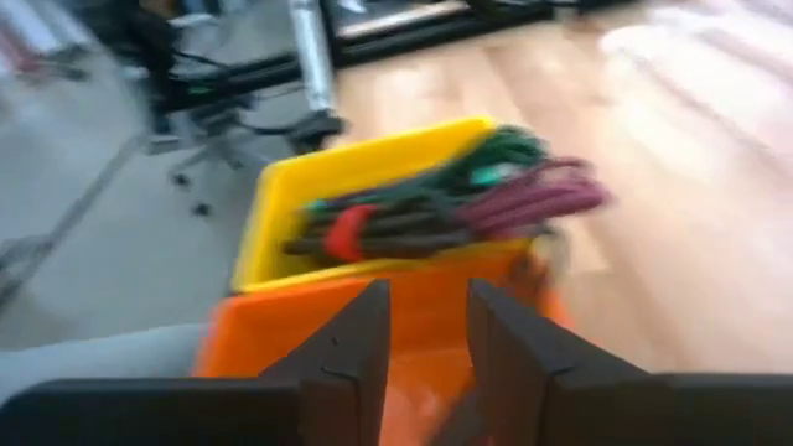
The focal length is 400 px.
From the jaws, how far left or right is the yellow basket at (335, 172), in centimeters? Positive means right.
-5.0
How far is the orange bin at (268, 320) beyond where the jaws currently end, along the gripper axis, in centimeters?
7.3
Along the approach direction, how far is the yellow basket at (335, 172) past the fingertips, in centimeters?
17.2
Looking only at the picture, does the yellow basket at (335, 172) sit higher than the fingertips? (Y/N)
Y
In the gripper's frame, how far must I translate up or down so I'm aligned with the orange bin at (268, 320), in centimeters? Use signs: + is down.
5.7
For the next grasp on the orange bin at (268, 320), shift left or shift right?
left
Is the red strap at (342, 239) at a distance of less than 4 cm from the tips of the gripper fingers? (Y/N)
N
